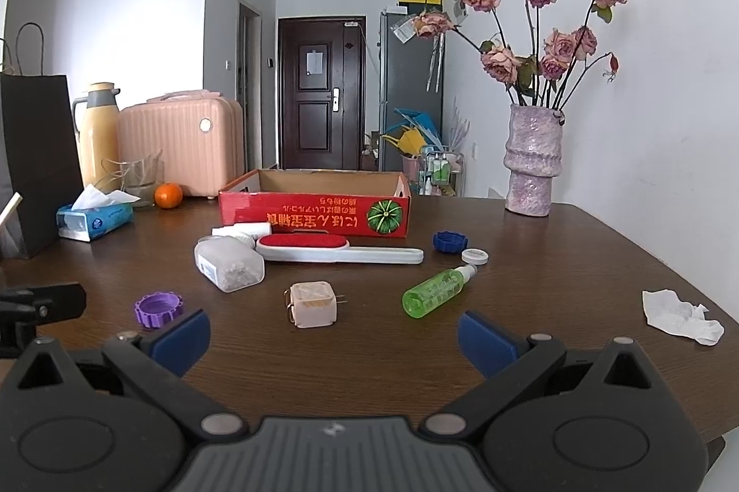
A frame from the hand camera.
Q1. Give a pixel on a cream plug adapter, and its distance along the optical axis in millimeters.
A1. (313, 304), 372 mm

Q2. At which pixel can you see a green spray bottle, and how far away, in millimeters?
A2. (437, 291), 401 mm

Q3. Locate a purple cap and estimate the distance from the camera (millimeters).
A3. (158, 308), 382 mm

